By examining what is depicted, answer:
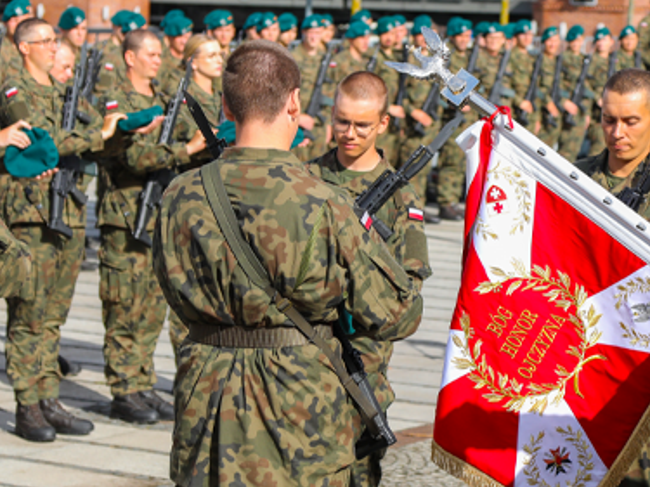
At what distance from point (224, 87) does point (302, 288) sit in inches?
24.6

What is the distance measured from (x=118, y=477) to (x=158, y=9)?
179 feet

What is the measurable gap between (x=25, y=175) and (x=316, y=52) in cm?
918

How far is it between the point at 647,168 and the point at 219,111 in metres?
3.48

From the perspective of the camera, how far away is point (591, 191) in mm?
4581

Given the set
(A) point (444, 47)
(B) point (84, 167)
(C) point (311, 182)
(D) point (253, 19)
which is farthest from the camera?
(D) point (253, 19)

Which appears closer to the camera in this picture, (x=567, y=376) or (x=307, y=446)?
(x=307, y=446)

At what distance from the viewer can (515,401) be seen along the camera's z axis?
4619 mm

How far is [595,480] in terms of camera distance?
4484mm

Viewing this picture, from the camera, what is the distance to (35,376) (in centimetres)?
724

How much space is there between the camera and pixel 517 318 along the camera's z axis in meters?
4.68

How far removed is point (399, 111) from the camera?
15.3 meters

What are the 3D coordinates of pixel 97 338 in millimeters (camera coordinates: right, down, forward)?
(-1680, 705, 9715)

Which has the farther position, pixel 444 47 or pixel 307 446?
pixel 444 47

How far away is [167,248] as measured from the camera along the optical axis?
3.75 meters

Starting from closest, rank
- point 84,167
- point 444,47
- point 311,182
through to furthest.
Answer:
point 311,182 < point 444,47 < point 84,167

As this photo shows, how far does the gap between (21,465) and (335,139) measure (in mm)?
2599

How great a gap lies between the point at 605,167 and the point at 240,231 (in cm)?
232

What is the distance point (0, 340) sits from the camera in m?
9.63

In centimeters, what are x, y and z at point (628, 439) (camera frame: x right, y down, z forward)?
(103, 66, 446)

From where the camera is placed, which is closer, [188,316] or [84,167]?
[188,316]

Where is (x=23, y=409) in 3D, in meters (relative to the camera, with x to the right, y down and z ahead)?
(-1.65, 0.91, 7.18)

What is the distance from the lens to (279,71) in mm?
3699
